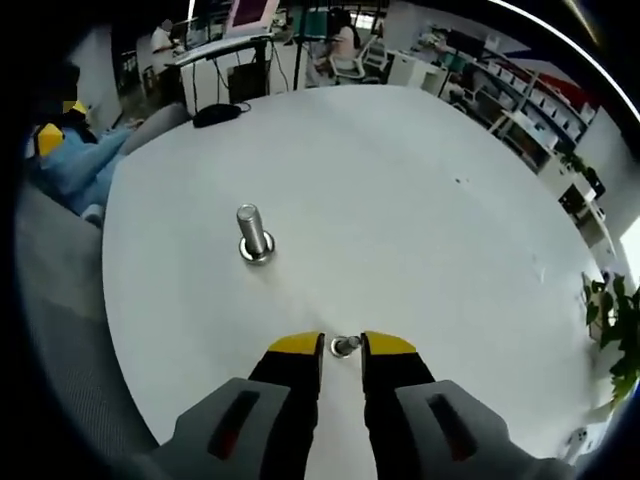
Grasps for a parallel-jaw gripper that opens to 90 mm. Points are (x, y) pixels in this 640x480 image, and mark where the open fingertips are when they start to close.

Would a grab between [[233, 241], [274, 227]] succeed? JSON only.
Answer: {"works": true}

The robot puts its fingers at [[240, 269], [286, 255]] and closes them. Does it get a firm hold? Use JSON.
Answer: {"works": false, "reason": "misses"}

